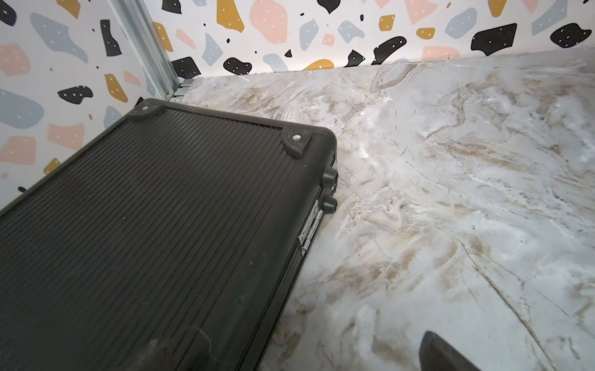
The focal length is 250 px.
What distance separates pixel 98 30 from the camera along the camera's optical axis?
0.36 metres

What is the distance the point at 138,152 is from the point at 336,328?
0.636 ft

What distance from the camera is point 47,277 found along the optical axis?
0.13 metres

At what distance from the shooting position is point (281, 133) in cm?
18.9

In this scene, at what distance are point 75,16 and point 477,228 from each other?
50.5 cm

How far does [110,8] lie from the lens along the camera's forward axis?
37.7 centimetres

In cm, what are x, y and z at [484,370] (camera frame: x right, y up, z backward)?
(10.5, -9.7, -13.2)

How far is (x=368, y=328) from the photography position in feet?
0.50

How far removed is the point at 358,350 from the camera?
0.473 feet

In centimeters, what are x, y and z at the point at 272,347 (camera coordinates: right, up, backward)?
(-1.6, -9.6, -15.0)

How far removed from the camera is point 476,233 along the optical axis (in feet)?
0.62

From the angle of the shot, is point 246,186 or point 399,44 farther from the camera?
point 399,44

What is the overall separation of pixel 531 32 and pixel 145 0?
0.55m

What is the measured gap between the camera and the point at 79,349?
0.344ft

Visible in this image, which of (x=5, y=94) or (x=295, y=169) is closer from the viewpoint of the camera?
(x=295, y=169)

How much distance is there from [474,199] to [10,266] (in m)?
0.32

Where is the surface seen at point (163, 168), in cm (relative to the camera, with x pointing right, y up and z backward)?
(-9.8, 1.1, -18.3)

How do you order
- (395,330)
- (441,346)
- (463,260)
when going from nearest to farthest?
(441,346)
(395,330)
(463,260)

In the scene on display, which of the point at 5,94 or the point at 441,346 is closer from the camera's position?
the point at 441,346

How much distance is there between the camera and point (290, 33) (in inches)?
15.60

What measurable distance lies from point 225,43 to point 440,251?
409mm

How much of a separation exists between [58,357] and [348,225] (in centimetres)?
18.4

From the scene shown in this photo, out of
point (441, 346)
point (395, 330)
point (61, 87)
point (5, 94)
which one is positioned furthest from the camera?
point (61, 87)
